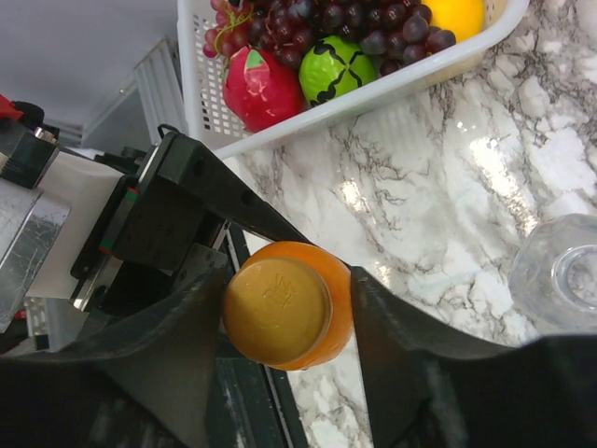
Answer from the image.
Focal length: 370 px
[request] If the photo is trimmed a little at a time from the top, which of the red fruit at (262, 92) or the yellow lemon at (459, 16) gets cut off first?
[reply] the yellow lemon
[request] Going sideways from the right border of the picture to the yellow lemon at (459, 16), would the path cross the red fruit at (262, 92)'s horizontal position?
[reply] no
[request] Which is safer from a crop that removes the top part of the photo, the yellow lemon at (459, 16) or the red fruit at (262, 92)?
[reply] the red fruit
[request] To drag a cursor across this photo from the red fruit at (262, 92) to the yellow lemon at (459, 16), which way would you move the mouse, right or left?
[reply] right
